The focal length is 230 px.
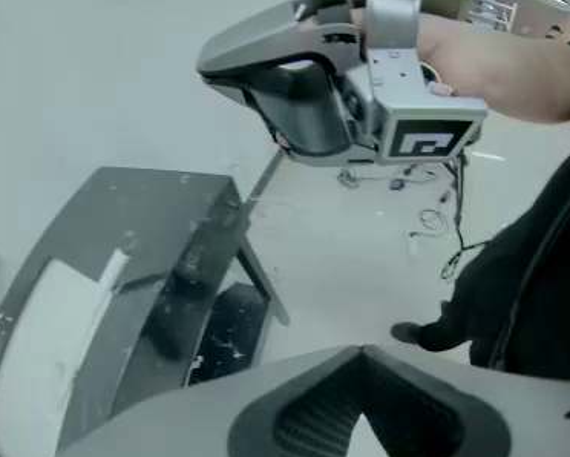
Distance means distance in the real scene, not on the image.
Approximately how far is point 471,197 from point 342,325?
51.51 inches

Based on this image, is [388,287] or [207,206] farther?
[388,287]

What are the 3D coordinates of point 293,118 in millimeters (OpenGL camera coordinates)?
(3, 74, -152)

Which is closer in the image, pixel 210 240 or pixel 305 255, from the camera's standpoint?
pixel 210 240

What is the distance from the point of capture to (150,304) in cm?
39.5

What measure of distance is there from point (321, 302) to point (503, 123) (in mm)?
2613

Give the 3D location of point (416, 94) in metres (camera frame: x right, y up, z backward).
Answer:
(0.060, 0.068, -0.092)

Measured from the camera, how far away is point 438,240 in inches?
47.96

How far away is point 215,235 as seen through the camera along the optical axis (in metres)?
0.501

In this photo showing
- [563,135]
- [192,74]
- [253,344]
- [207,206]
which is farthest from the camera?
[563,135]

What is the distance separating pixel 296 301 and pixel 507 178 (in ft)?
6.266

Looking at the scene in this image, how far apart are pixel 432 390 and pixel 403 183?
171.6 centimetres

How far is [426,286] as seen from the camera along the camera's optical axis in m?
1.104

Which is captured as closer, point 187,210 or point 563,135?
point 187,210

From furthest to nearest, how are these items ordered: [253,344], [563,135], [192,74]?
[563,135] > [192,74] > [253,344]

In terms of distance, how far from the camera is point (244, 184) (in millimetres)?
1654

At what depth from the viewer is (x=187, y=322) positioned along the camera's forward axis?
1.472ft

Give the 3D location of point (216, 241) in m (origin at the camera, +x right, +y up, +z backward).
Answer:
(-0.145, -0.027, -0.509)

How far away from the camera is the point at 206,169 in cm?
128.7

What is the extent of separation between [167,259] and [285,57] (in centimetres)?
40.7

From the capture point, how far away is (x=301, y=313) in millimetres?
1241

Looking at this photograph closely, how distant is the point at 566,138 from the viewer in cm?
125.0

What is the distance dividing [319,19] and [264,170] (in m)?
1.782
